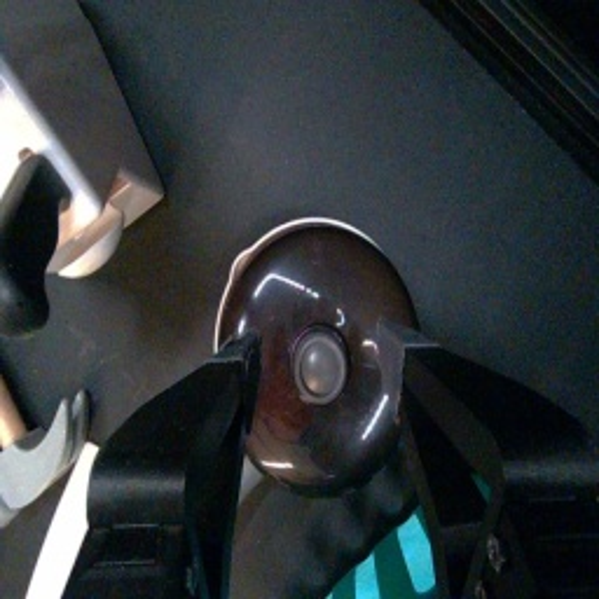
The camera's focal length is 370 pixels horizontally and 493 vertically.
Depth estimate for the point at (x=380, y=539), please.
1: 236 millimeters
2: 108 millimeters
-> 1
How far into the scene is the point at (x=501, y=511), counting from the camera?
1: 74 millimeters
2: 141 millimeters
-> 1
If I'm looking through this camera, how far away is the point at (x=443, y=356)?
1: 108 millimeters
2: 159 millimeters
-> 1
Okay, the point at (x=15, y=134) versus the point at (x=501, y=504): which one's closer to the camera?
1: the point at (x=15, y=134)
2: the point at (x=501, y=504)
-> 2
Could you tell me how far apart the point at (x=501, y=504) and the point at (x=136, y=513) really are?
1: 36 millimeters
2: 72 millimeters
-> 2
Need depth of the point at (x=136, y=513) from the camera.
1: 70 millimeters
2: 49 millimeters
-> 1
